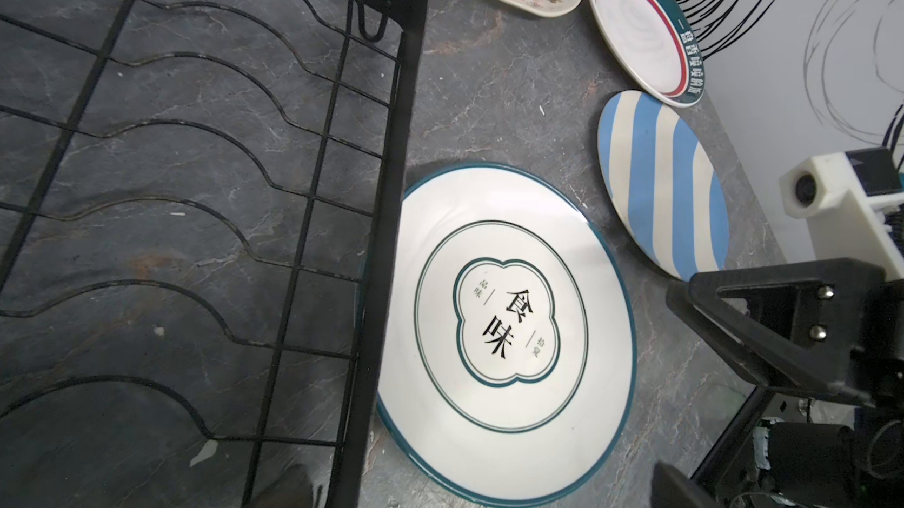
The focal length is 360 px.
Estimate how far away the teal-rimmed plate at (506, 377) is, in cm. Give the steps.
Actual span ≈ 21.4 cm
Edge pixels: (490, 505), (533, 176)
Span in the image = √((533 − 490)² + (505 − 176)²) = 332 px
Depth = focal length × actual span ÷ span in the image = 360 × 21.4 ÷ 332 = 23.2 cm
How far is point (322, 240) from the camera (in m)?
0.206
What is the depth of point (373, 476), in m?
0.189
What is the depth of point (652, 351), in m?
0.320
